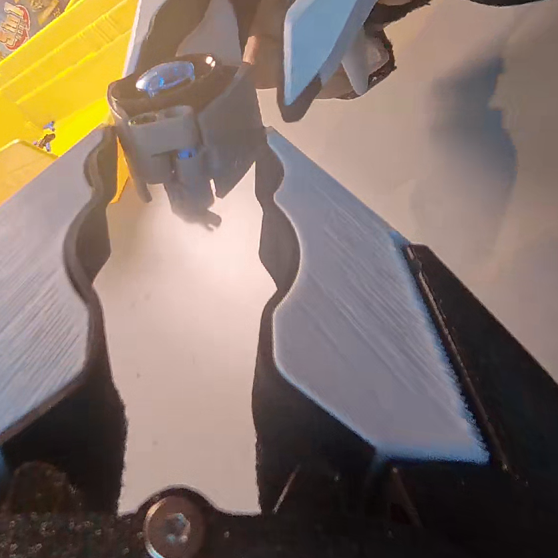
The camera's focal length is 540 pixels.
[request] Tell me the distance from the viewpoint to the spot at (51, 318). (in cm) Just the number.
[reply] 8
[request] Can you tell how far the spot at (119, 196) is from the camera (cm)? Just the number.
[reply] 44
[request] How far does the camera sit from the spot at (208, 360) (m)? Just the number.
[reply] 0.30
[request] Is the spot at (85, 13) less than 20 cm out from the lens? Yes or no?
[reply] No.
